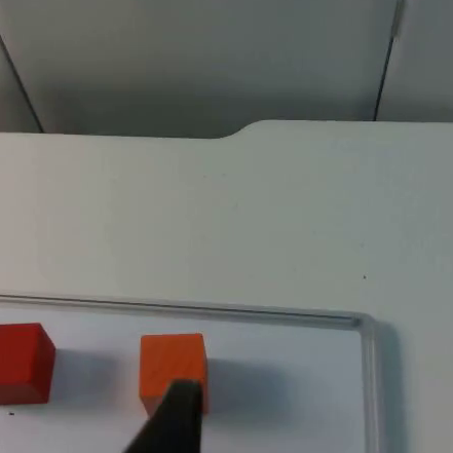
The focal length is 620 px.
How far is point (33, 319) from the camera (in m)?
0.57
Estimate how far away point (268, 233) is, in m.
0.61
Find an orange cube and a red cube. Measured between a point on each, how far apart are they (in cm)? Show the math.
Orange cube: at (174, 356), depth ~ 48.3 cm
Red cube: at (12, 360), depth ~ 48.7 cm
Offset across the image ~ 12.5 cm
Depth offset = 48.7 - 48.3 = 0.4 cm
Total distance = sqrt(offset across the image**2 + depth offset**2) = sqrt(12.5**2 + 0.4**2) = 12.5 cm
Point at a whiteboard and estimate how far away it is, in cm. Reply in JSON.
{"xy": [284, 424], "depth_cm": 50.3}
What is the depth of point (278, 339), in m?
0.54
